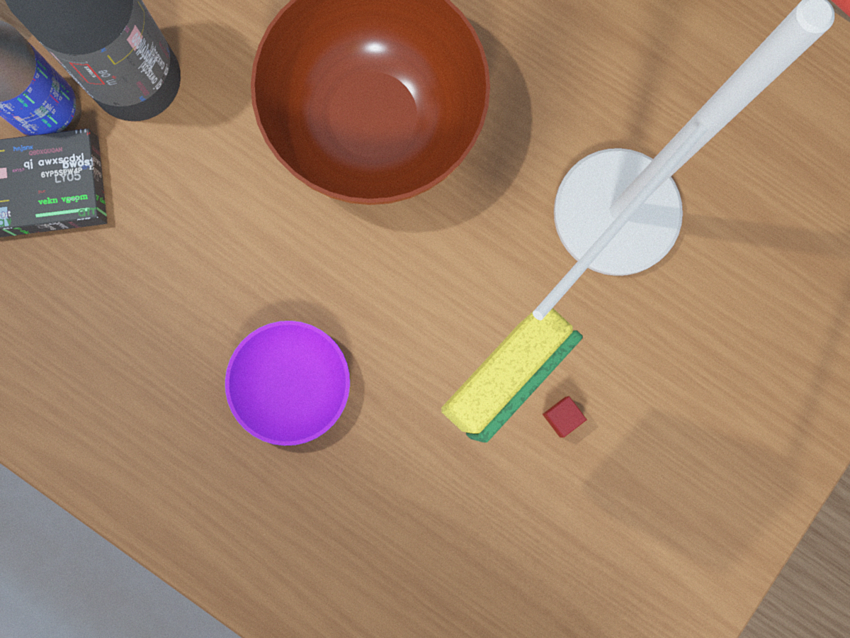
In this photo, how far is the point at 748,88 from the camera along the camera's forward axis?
507 mm

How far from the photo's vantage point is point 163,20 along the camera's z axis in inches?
33.29

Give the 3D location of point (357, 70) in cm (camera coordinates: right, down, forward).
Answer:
(-5.6, -20.7, 84.0)

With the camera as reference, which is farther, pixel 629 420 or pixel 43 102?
pixel 629 420

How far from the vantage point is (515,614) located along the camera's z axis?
800 millimetres

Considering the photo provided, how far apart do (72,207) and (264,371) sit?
0.20 m

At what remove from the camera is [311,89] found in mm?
831

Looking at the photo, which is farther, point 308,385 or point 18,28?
point 18,28

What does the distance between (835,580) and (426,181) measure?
1.30 m

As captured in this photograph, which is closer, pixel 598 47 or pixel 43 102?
pixel 43 102

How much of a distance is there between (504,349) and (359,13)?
1.366 feet

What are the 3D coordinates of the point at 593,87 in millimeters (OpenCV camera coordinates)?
(142, -194, 848)

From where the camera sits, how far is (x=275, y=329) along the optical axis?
800mm

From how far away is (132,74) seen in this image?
0.74m

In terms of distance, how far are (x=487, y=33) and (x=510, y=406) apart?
1.477ft

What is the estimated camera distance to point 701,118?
22.51 inches

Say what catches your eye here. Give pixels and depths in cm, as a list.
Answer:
- cube (564, 417): 79.4 cm
- bowl (287, 383): 81.1 cm

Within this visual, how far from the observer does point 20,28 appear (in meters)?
1.81
